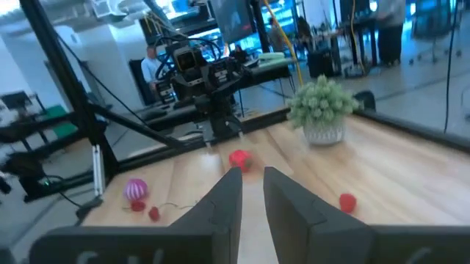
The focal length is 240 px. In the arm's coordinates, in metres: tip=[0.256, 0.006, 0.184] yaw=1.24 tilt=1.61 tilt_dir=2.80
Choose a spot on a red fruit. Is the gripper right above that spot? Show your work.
Red fruit: pixel (348, 201)
Going straight down, the gripper lands: below the image
Gap right in the image: about 0.105 m
Gap up in the image: about 0.196 m
Image right, in the arm's axes = (cos(yaw), sin(yaw)) = (cos(1.24), sin(1.24)) = (0.325, 0.946)
Image up, in the arm's axes = (-sin(yaw), cos(yaw)) = (-0.946, 0.325)
Move = gap right * image right + gap up * image up = 0.105 * (0.325, 0.946) + 0.196 * (-0.946, 0.325) = (-0.151, 0.163) m
Target = tip + move = (0.256, 0.006) + (-0.151, 0.163) = (0.105, 0.169) m
Distance to move = sqrt((-0.151)^2 + 0.163^2) = 0.222 m
Lined up (within 0.02 m)? 0.222 >= 0.02, so no
